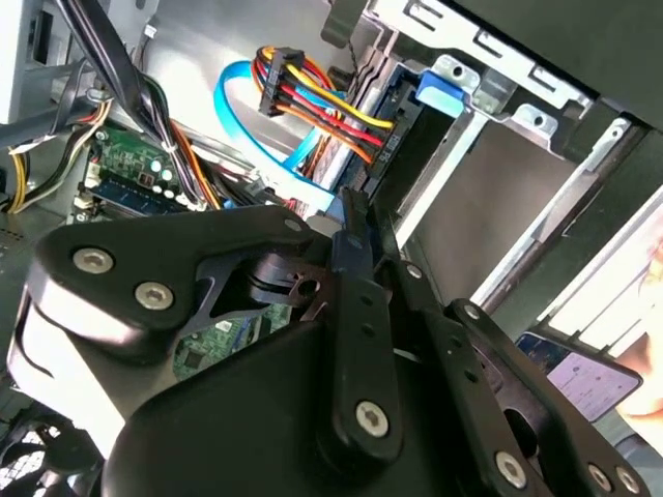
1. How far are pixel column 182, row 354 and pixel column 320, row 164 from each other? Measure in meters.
0.263
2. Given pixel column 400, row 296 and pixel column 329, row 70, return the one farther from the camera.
pixel column 329, row 70
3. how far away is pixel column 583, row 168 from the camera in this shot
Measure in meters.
0.147
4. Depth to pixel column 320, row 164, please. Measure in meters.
0.221
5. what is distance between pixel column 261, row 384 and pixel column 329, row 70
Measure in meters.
0.238
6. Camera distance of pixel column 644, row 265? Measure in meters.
0.359
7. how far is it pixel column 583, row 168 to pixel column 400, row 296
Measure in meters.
0.090
